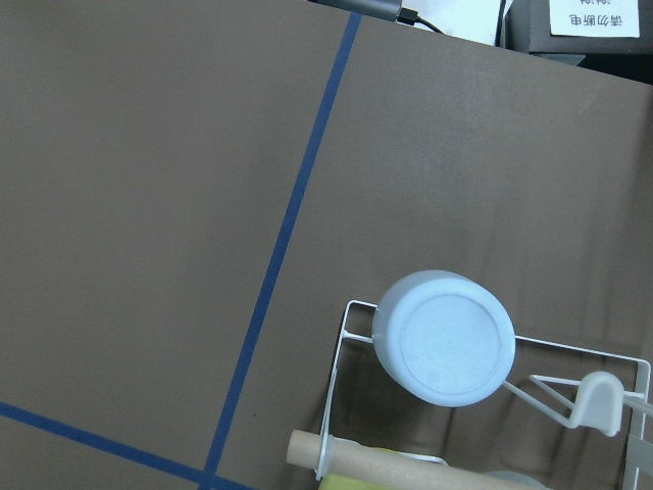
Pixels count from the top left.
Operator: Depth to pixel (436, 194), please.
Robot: 38 centimetres.
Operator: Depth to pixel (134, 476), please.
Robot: 37 centimetres.
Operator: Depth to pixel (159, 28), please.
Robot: 41 centimetres.
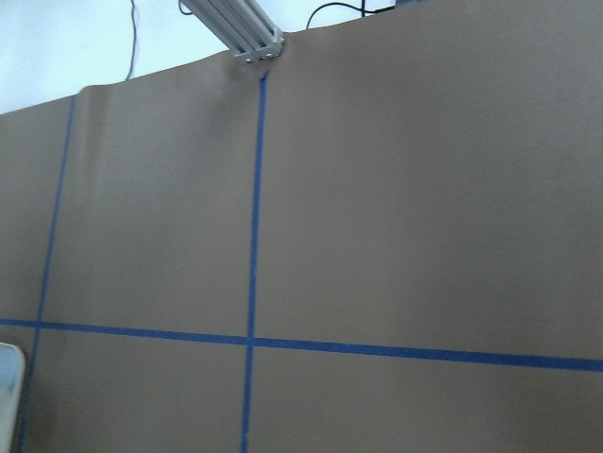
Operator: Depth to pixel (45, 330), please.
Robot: 68 centimetres.
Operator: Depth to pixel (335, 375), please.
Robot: 46 centimetres.
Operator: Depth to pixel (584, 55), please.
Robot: 42 centimetres.
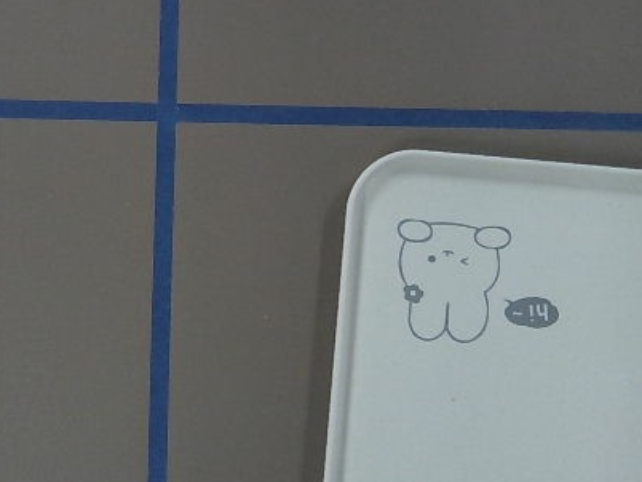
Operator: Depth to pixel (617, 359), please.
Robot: 40 centimetres.
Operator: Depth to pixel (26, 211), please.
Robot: 38 centimetres.
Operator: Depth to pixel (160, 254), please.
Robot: 38 centimetres.
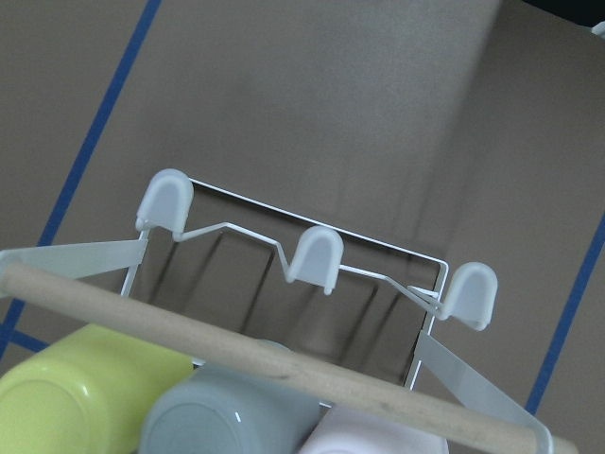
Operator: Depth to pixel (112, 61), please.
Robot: 34 centimetres.
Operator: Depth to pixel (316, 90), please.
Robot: 35 centimetres.
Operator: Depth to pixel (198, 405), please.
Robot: 18 centimetres.
